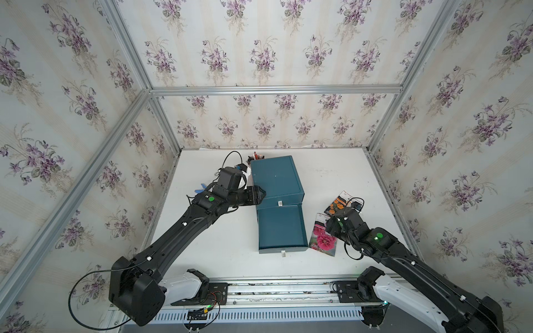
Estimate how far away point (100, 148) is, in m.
0.682
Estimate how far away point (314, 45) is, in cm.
85.6
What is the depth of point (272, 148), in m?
1.263
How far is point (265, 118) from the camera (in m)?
1.117
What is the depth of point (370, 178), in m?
1.109
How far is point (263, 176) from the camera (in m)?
0.818
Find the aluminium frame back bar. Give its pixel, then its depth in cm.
(235, 88), 96.9 cm
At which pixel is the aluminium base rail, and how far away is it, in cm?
(270, 291), 76.5 cm
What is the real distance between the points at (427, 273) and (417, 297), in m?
0.128
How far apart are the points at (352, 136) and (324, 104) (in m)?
0.302
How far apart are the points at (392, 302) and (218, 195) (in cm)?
59.5
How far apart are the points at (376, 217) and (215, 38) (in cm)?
105.6
